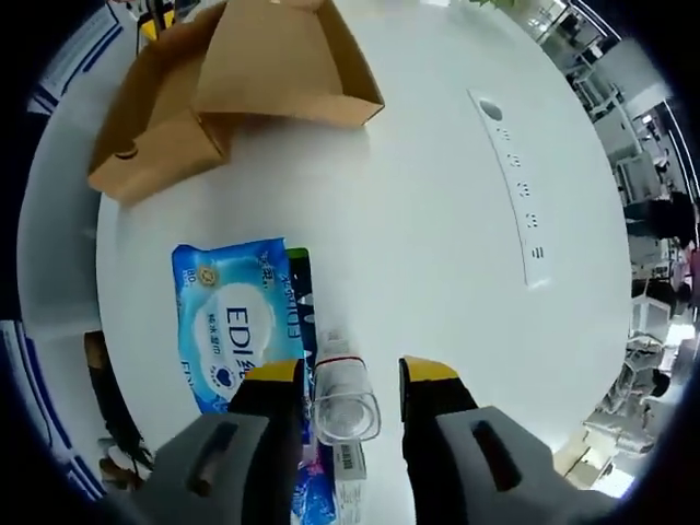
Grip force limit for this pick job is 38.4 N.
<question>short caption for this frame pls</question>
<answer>Gripper over a cluttered white table</answer>
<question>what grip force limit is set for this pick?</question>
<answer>The grip force limit is 38.4 N.</answer>
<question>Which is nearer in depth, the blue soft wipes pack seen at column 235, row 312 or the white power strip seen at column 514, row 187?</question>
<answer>the blue soft wipes pack</answer>
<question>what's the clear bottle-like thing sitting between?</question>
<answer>It's between the two yellow-tipped gripper fingers.</answer>
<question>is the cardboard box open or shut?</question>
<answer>open</answer>
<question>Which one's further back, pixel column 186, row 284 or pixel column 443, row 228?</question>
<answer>pixel column 443, row 228</answer>
